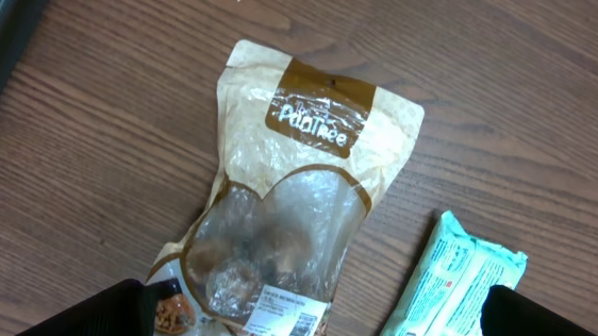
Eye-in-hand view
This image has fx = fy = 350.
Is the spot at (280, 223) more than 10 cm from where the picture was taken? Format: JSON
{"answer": true}
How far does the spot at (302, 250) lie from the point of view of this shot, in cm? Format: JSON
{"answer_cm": 24.2}
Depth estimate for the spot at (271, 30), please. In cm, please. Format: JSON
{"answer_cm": 27.4}
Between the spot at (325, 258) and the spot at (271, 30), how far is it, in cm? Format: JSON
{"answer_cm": 18.0}
